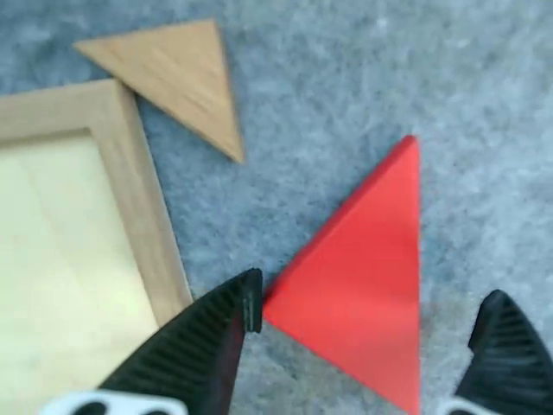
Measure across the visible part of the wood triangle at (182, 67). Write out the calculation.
Actual size ≈ 2.4 cm
Opposite edges: (156, 106), (215, 22)
Size in the image = √((215 − 156)² + (106 − 22)²) = 103 px
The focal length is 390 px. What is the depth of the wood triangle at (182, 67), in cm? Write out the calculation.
Depth = focal length × actual size ÷ size in the image = 390 × 2.4 ÷ 103 = 9.1 cm
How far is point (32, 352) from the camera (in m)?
0.13
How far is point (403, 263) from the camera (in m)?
0.11
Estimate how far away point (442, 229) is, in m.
0.11
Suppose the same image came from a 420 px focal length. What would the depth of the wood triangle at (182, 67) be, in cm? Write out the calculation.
Depth = focal length × actual size ÷ size in the image = 420 × 2.4 ÷ 103 = 9.8 cm
